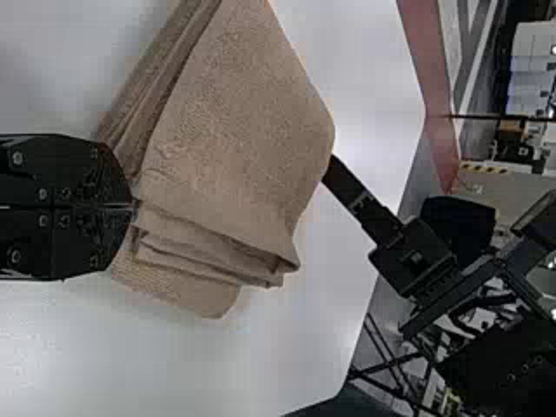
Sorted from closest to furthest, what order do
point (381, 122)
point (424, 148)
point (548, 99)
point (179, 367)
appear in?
point (179, 367) < point (381, 122) < point (424, 148) < point (548, 99)

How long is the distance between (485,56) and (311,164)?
717.0 cm

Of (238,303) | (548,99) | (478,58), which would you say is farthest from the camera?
(548,99)

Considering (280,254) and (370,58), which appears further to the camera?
(370,58)

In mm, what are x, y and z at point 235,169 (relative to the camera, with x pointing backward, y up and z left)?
(-270, 28, 31)

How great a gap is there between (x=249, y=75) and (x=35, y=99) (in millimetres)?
132

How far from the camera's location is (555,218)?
0.291 meters

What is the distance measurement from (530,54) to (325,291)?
8.352 metres

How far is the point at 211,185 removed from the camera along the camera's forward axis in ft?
0.830

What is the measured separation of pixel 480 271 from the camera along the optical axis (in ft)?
1.014

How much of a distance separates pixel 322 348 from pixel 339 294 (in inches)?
3.44

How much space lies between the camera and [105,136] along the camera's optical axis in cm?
21.1

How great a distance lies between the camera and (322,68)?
1.346 feet

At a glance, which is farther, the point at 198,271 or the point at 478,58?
the point at 478,58

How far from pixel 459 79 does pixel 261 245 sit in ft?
17.938

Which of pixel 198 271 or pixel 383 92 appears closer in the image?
pixel 198 271

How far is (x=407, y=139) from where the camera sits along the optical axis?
0.730 m

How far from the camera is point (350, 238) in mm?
586

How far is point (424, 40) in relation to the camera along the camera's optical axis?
347.5cm

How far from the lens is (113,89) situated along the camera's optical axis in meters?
0.213

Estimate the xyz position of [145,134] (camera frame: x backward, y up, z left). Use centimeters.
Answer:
(-21.4, 4.3, 7.7)

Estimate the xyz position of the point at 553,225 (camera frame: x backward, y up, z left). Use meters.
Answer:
(-0.292, -0.012, -0.206)

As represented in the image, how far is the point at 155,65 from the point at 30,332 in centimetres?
16.9
